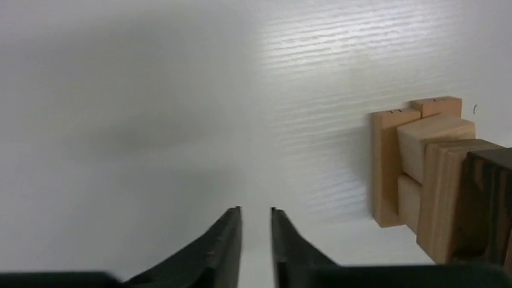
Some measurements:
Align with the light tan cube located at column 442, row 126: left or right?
right
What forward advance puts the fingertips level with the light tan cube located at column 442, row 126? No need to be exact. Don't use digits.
five centimetres
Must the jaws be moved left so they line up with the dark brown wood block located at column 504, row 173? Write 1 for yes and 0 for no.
0
